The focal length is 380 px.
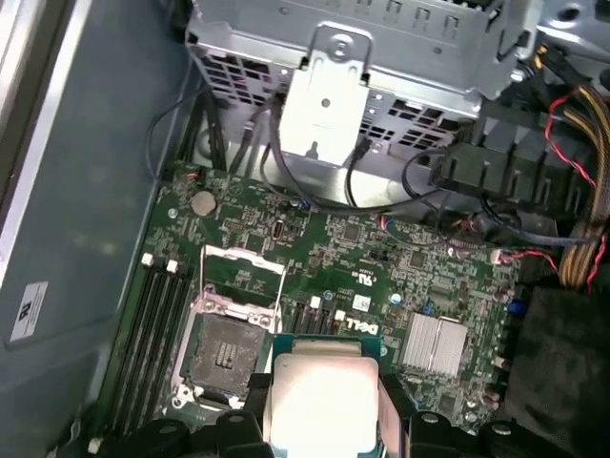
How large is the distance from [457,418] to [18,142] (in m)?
0.342

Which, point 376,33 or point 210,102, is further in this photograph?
point 210,102

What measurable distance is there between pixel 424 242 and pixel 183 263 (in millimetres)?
195

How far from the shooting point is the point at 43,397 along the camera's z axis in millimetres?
232

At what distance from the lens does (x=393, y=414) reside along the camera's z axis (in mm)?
123

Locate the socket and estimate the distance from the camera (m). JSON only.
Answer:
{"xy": [227, 356], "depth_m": 0.303}

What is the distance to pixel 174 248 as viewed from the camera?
310 mm

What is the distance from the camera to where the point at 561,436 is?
0.718 feet

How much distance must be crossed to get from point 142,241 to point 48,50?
0.556 feet

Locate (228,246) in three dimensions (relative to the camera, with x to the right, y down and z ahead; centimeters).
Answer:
(-6.1, 1.1, 31.0)

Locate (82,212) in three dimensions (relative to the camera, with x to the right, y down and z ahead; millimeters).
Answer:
(-127, -12, 217)

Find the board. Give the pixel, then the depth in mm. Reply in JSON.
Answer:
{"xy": [381, 259], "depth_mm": 304}

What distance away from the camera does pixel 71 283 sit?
22.8 centimetres

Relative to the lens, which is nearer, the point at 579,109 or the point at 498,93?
the point at 498,93

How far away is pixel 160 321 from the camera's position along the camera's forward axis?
0.302 m

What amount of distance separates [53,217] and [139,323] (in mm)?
141

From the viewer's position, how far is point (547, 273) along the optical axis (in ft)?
0.915

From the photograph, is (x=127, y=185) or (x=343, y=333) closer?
(x=127, y=185)

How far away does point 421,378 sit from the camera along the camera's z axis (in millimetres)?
304
